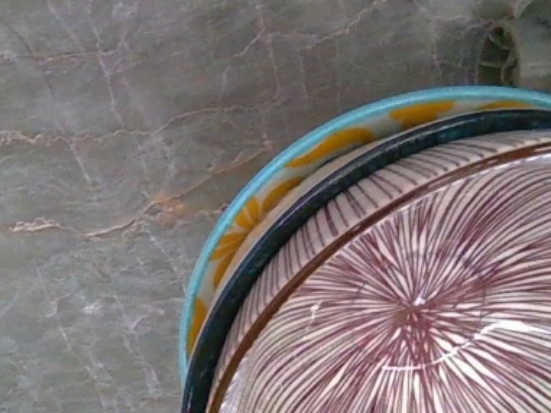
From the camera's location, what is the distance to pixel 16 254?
17.4 centimetres

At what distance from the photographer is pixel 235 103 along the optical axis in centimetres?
16.4

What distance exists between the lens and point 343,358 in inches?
5.56

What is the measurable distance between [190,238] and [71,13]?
72mm

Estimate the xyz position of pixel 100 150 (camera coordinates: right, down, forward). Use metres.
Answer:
(-0.052, -0.016, 0.166)

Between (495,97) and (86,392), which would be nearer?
(495,97)

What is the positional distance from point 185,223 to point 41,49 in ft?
0.209

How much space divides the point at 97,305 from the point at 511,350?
12.3cm

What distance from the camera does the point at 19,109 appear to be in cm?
16.1

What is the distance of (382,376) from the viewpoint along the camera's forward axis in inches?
5.70

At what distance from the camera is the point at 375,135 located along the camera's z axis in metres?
0.113

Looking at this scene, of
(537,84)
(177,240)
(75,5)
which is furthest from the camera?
(177,240)

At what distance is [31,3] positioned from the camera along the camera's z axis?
154 millimetres

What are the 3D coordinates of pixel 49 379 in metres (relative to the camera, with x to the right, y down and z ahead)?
(-0.077, 0.059, 0.187)

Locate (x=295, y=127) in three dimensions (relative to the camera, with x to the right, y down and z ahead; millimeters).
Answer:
(6, -23, 166)

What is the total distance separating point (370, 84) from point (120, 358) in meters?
0.118

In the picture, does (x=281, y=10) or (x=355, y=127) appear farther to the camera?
(x=281, y=10)

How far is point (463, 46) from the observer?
162 millimetres

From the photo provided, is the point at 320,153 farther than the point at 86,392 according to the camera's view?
No

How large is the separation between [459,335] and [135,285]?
9.8 centimetres

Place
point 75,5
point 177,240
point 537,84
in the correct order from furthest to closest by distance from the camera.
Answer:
1. point 177,240
2. point 75,5
3. point 537,84

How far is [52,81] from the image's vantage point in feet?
0.524

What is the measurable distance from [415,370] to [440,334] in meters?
0.011
